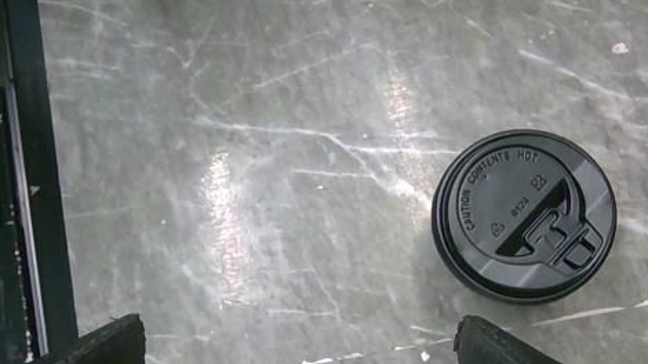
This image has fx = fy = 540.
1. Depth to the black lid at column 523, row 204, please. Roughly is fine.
0.27 metres
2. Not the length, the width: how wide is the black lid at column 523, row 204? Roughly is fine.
0.09 metres
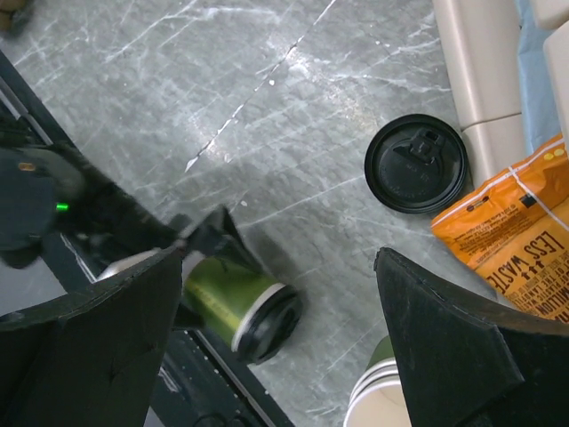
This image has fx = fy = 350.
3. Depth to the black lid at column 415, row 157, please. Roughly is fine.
0.34 metres
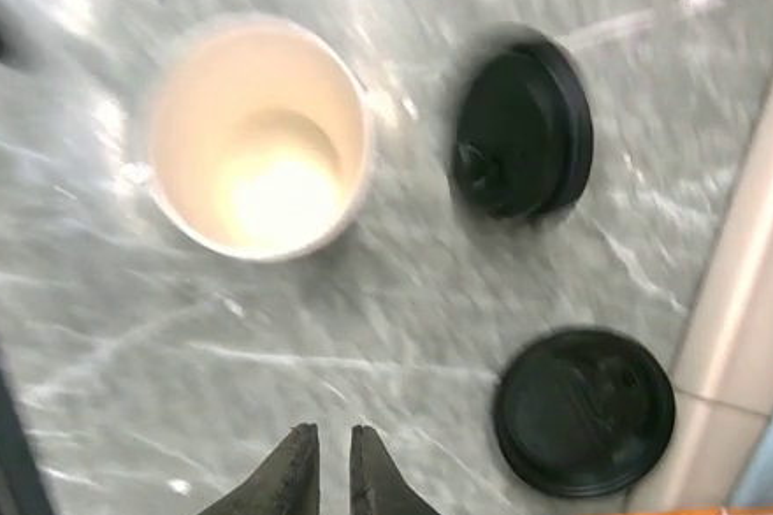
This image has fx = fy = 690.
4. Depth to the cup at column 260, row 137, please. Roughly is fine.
0.37 metres
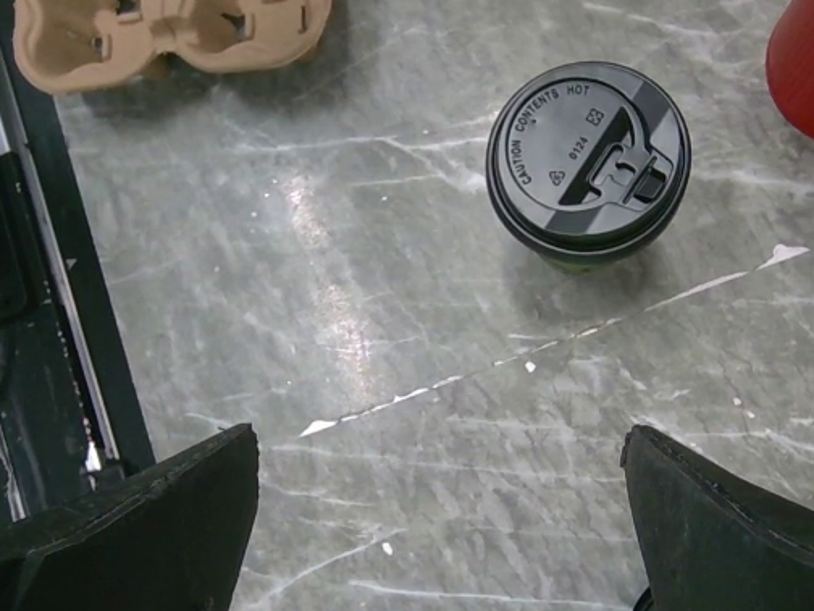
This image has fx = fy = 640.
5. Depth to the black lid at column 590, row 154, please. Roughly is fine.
0.27 metres
